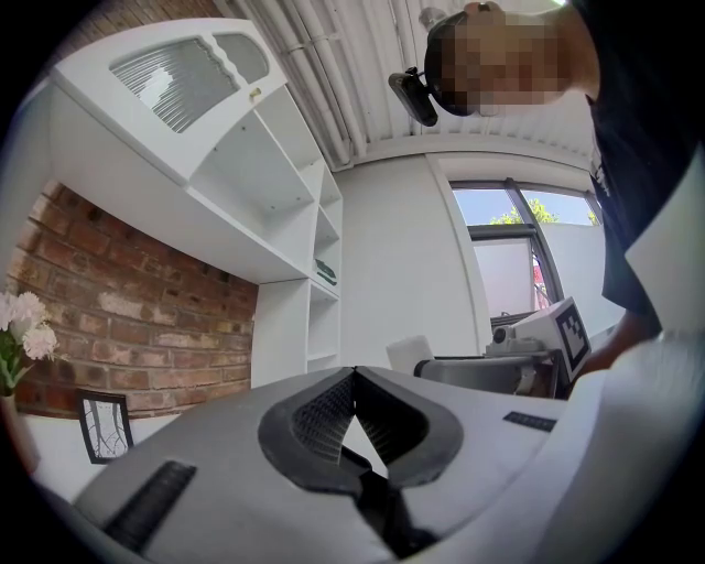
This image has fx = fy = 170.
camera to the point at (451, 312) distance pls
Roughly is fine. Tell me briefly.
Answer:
Maybe 95 cm.
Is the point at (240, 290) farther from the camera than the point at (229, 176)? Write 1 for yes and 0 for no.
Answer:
1
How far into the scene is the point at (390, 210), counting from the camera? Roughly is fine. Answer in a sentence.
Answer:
The point at (390, 210) sits about 131 cm away.
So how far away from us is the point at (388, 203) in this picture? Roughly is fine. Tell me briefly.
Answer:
Estimated at 134 cm.
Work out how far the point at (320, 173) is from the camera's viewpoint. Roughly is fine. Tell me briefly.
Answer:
72 cm.
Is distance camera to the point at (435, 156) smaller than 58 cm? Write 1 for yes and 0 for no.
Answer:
0
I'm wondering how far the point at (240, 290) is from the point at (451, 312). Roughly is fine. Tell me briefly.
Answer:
Roughly 114 cm.
